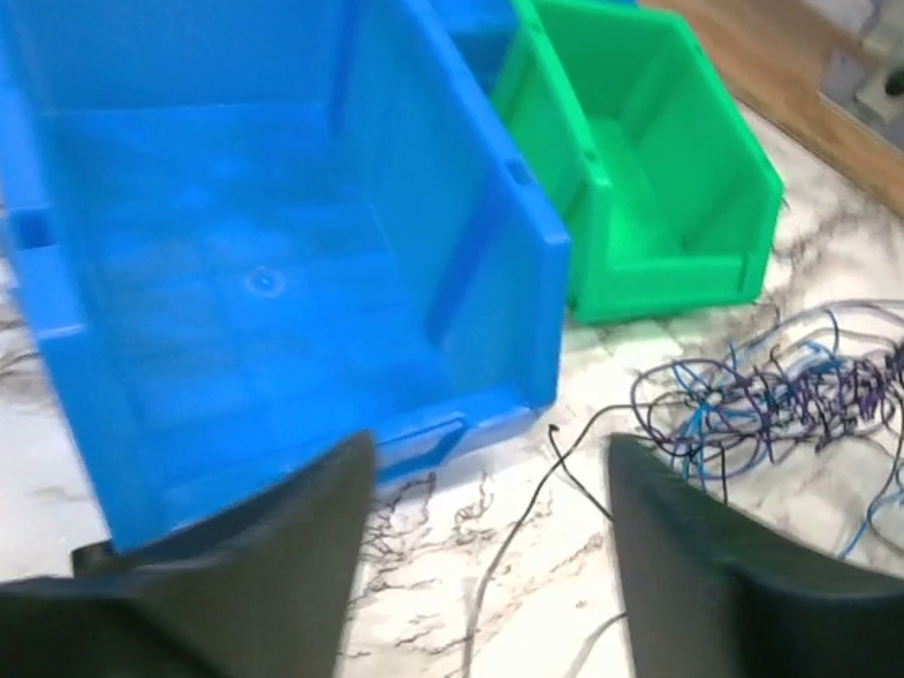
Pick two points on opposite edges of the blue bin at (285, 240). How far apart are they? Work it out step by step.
Real size ~ 14.9 cm
Opposite edges: (17, 275), (513, 145)
Size in the image = sqrt((513 - 17)**2 + (275 - 145)**2) = 513 px
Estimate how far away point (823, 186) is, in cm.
50.5
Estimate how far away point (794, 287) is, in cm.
42.9
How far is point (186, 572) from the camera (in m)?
0.069
